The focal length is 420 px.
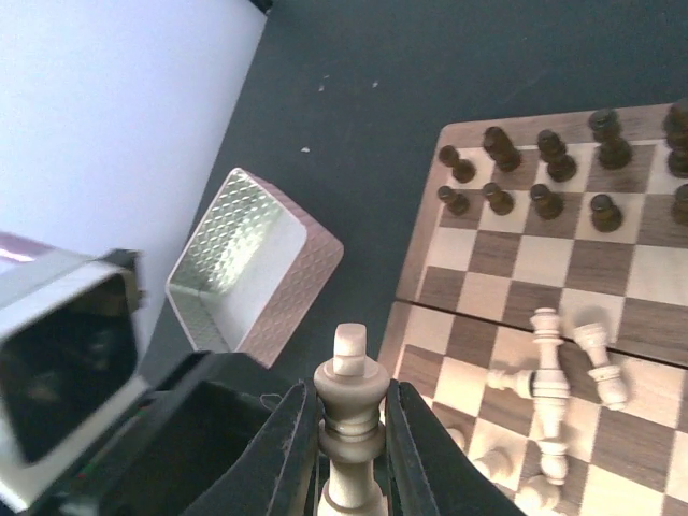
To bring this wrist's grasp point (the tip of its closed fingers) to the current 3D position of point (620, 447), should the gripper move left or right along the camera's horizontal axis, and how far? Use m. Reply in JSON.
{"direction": "right", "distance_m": 0.136}

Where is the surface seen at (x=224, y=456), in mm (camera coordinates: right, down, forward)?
(-45, 76, 161)

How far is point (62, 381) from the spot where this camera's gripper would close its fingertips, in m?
0.081

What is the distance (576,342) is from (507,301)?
45 mm

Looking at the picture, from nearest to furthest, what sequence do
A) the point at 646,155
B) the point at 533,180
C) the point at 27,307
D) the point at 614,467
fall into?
the point at 27,307
the point at 614,467
the point at 646,155
the point at 533,180

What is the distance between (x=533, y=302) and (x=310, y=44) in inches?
17.58

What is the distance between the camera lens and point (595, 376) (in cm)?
21.7

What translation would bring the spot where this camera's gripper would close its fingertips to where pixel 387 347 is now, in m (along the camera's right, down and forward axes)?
(0.032, 0.031, 0.211)

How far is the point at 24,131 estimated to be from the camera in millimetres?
517

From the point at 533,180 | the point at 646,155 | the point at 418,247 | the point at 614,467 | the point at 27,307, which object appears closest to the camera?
the point at 27,307

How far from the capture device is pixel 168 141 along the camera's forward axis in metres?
0.641

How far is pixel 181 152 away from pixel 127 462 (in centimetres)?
61.2

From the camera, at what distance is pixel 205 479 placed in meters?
0.150

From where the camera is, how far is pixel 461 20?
38.4 centimetres

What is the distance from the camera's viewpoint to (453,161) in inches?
11.25

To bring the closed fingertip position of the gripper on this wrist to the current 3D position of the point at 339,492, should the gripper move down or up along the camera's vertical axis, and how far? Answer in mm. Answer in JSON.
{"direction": "down", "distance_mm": 18}

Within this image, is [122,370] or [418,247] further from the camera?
[418,247]

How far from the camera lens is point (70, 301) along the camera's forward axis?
0.109m

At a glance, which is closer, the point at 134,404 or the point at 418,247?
the point at 134,404

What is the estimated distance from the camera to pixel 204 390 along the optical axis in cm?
15.3

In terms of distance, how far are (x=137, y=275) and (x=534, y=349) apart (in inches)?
8.42

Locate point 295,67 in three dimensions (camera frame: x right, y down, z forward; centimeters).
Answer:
(-5.8, -25.1, 54.8)

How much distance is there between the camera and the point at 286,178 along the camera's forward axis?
48.9 centimetres

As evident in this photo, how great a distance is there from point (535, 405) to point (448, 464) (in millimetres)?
197

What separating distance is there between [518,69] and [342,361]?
330mm

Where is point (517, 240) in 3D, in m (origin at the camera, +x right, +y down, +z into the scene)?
(0.114, -0.012, 0.268)

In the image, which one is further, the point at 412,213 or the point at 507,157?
the point at 412,213
